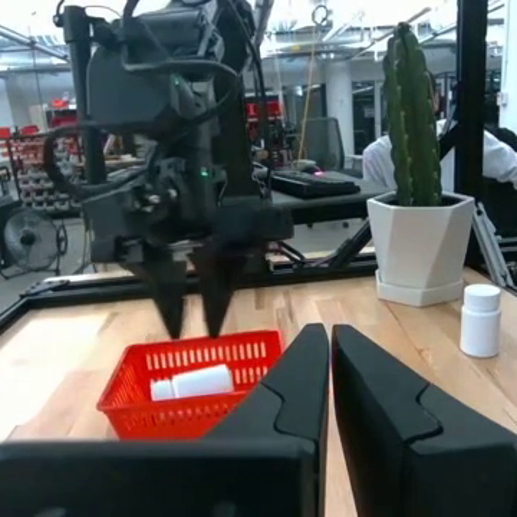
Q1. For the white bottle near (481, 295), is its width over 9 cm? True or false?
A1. False

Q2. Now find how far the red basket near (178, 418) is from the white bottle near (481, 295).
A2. 32.1 cm

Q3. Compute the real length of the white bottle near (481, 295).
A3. 7.5 cm

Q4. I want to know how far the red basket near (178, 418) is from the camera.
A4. 35.6 cm

